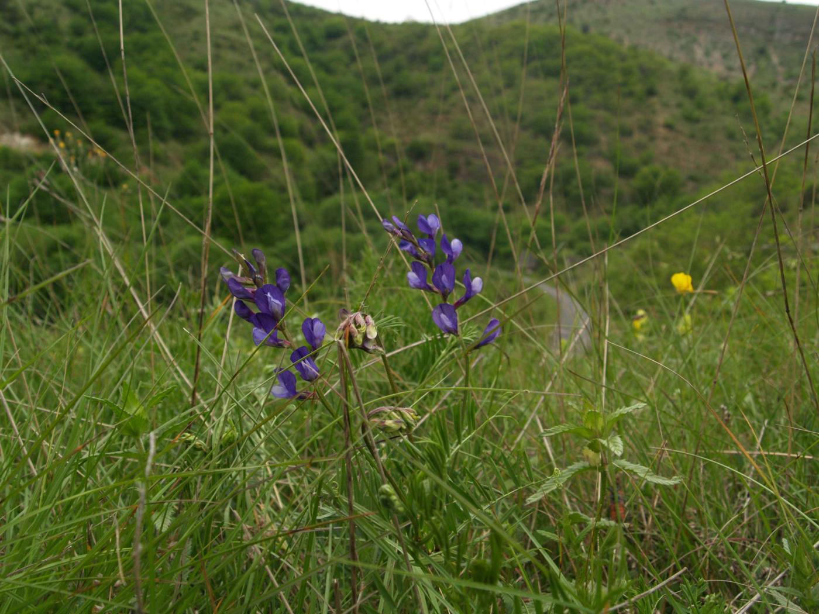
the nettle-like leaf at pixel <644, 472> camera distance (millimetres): 305
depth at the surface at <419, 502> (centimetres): 27
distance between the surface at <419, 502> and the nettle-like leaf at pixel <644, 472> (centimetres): 10
